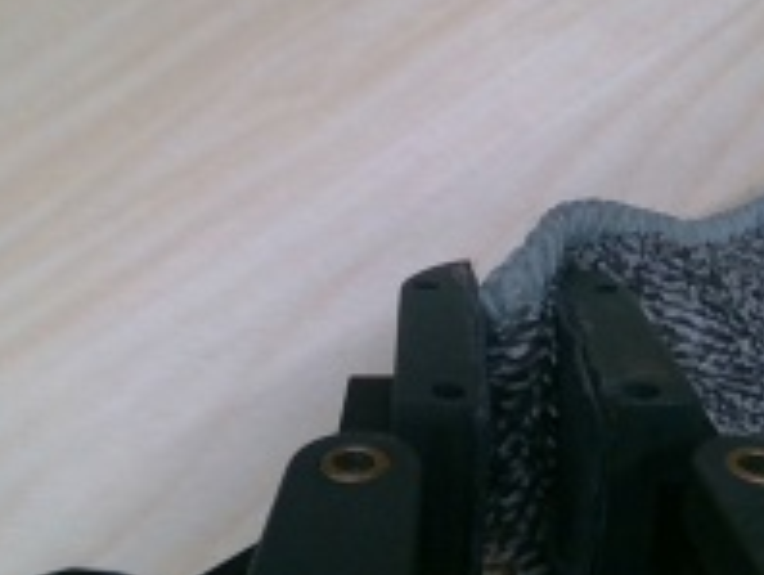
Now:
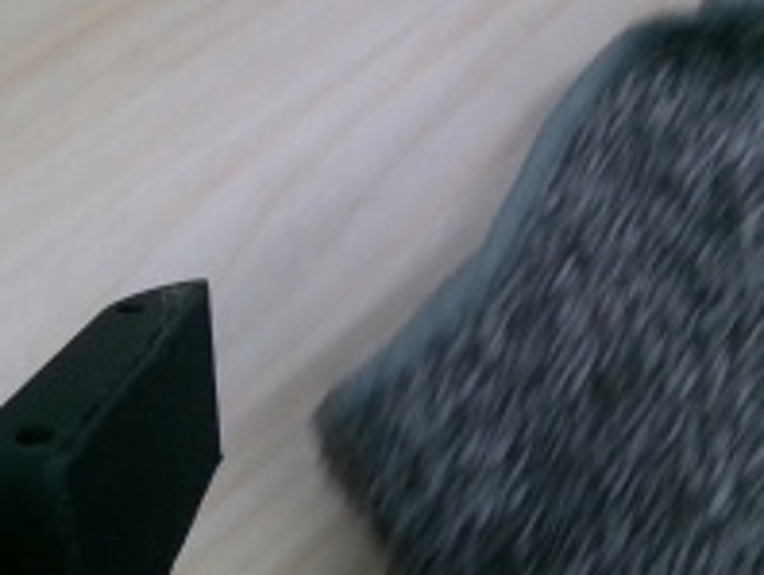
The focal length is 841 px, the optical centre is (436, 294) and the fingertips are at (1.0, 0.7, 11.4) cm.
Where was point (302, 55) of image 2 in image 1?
[667, 20]
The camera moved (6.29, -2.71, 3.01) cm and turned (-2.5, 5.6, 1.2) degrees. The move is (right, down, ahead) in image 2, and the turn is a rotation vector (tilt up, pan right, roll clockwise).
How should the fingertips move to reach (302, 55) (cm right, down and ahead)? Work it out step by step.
Match in image 1: (667, 20)
Lens distortion: small
Without the rotation = (667, 20) rotated by (2.5, -5.6, -1.2) degrees = (577, -19)
Shift in x = 577 − 302 = 275 px
Pixels from centre = 577 − 436 = 141 px
Depth = (focal length × move right − pixels from centre × move ahead) / shift = (841 × 6.29 − 141 × 3.01) / 275 = (5289.89 − 424.41) / 275 = 4865.48 / 275 = 17.7 cm
Right of the camera = (x − centre x) × depth / focal length = (302 − 436) × 17.7 / 841 = -2.8 cm
Down from the camera = (y − centre y) × depth / focal length = (55 − 294) × 17.7 / 841 = -5.0 cm
Offset = (right, down, depth) − fingertips = (-2.8, -5.0, 17.7) − (1.0, 0.7, 11.4) = (-3.8, -5.7, 6.3) cm
Is that point where the fingertips would close? no
